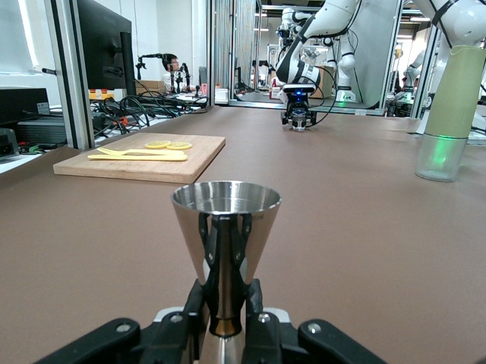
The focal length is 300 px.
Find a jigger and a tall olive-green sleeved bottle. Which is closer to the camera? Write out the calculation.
Jigger: pixel (225, 216), depth: about 10.5 cm
Tall olive-green sleeved bottle: pixel (454, 104), depth: about 51.2 cm
Depths: 10.5 < 51.2
Closer to the camera: jigger
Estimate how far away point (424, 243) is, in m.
0.329
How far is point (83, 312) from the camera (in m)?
0.211
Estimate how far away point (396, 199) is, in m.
0.456
